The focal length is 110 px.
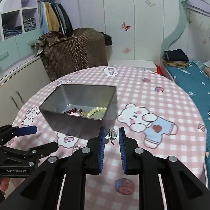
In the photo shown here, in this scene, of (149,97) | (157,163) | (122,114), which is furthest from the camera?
(149,97)

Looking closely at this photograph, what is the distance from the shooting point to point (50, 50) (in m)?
0.81

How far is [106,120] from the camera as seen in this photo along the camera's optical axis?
0.548 feet

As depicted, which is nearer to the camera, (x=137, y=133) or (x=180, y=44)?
(x=137, y=133)

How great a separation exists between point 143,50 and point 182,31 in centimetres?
68.7

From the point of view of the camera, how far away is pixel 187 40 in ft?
3.30

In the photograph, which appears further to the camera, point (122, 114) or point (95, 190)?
point (122, 114)

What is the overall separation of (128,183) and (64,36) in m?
1.38

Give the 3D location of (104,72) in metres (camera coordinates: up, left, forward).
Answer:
(0.133, 0.004, 0.441)

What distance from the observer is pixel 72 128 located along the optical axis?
0.20 m

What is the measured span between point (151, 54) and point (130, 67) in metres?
1.17

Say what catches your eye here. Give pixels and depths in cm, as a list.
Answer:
- small silver earring (111, 136): 12.9 cm
- metal tin (82, 95): 26.1 cm

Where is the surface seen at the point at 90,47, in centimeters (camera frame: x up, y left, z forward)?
(49.0, 12.9, 85.1)

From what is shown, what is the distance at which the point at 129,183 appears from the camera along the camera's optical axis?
13.5cm

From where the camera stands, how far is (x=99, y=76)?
41.7 centimetres

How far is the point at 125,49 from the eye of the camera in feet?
4.50

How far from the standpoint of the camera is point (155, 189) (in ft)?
0.13

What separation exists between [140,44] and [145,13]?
0.46 meters
